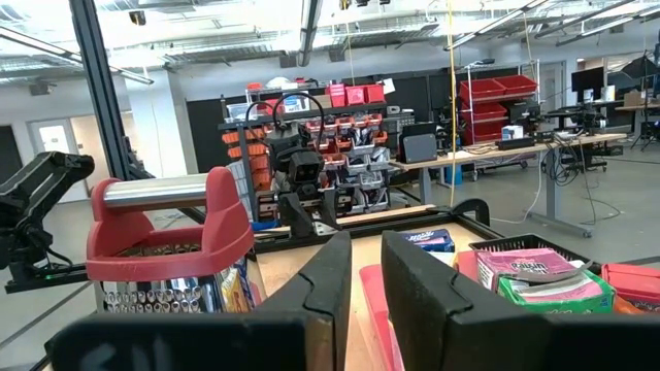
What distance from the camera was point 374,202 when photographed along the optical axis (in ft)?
8.26

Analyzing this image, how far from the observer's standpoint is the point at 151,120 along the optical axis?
488.3cm

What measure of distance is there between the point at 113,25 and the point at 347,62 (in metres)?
3.06

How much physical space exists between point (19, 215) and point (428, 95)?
4.85m

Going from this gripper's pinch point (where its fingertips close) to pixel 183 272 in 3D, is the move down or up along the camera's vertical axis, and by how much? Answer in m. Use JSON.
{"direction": "down", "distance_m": 0.043}

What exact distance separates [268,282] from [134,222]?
35.4cm

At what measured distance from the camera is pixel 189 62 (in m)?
4.88

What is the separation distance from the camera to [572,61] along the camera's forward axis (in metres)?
5.16

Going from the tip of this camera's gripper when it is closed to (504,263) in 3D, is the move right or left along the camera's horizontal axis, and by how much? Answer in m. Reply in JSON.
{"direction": "right", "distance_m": 0.147}

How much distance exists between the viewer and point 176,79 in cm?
495.7

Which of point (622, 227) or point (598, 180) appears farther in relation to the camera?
point (598, 180)

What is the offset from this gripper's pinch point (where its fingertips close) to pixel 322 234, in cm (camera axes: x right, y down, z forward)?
(-3.4, 8.9, 66.2)

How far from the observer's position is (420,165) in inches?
92.68

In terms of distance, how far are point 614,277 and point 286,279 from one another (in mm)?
467

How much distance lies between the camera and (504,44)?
5.14m

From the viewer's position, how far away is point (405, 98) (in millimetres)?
4843

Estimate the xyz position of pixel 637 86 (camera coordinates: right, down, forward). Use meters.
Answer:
(4.220, -1.407, 4.577)

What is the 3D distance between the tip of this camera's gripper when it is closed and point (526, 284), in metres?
0.22

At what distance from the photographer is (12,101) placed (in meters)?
4.61

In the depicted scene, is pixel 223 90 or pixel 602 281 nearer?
pixel 602 281

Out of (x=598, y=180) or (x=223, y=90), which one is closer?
(x=598, y=180)

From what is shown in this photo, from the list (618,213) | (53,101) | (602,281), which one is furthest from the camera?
(53,101)

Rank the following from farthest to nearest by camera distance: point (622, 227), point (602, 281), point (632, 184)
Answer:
point (632, 184)
point (622, 227)
point (602, 281)

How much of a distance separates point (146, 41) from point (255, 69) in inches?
56.99

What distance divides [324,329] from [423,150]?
2460 millimetres

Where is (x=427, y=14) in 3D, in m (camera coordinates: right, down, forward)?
(1.362, -2.478, 4.762)

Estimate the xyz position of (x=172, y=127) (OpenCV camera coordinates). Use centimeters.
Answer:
(-236.0, -89.4, 492.1)
